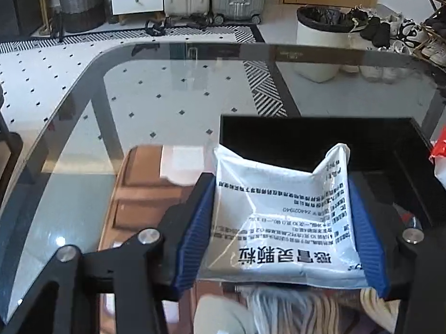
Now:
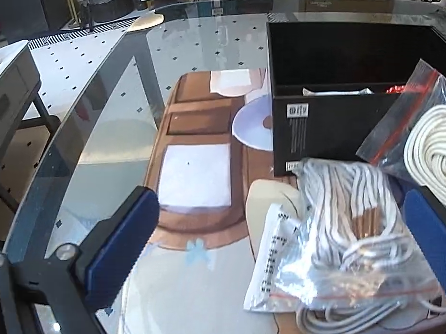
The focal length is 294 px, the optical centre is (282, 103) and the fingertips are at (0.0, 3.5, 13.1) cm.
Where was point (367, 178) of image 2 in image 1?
[317, 317]
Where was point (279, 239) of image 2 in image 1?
out of view
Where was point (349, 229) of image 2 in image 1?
out of view
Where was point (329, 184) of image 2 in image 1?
[276, 329]
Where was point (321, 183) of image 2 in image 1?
[268, 328]
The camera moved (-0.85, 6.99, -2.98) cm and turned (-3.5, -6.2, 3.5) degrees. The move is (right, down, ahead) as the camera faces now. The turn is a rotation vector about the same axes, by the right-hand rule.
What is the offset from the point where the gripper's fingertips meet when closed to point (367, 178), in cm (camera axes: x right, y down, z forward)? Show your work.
Match in image 1: (317, 317)
Lens distortion: too large to triangulate
Depth ≈ 17.2 cm
Right of the camera ≈ 5.2 cm
Down from the camera ≈ 4.6 cm
From the fingertips = (right, down, depth) - fingertips = (5.2, 4.6, 17.2) - (0.0, 3.5, 13.1) = (5.2, 1.1, 4.1) cm
Would the fingertips close on that exact spot? no
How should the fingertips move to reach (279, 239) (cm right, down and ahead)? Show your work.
Match in image 1: out of view, so can't triangulate
Depth ≈ 16.0 cm
Right of the camera ≈ -0.2 cm
Down from the camera ≈ 8.0 cm
From the fingertips = (right, down, depth) - fingertips = (-0.2, 8.0, 16.0) - (0.0, 3.5, 13.1) = (-0.2, 4.5, 2.9) cm
Would the fingertips close on that exact spot? no
